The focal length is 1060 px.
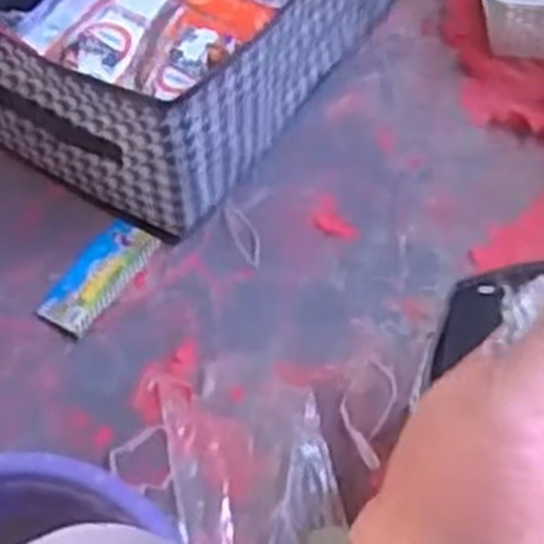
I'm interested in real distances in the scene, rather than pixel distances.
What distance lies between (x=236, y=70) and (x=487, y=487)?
0.638 m

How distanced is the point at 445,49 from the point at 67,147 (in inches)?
16.81

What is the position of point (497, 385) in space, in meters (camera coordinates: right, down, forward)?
(0.061, 0.031, 0.290)

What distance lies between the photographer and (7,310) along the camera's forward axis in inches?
37.96

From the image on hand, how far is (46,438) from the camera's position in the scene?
0.898 metres

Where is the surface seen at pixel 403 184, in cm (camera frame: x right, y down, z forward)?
(12.9, -8.6, 103.3)

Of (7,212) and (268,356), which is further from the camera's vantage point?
(7,212)

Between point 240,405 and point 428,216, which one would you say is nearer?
point 240,405

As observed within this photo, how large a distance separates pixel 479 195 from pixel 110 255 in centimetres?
35.5

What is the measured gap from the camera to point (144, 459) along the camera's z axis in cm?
88.7

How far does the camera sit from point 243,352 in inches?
36.50

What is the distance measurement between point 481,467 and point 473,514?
0.012 metres

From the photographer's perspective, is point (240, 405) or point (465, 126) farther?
point (465, 126)

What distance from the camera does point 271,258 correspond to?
0.981 metres

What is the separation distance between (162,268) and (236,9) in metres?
0.274

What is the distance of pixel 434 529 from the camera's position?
287mm

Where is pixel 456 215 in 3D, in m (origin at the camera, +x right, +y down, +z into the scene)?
(0.176, -0.054, 1.007)

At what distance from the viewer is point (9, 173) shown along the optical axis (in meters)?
1.052

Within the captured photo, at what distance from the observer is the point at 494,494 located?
28.4 centimetres

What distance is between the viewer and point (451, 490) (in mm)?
286

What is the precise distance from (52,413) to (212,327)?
0.158m
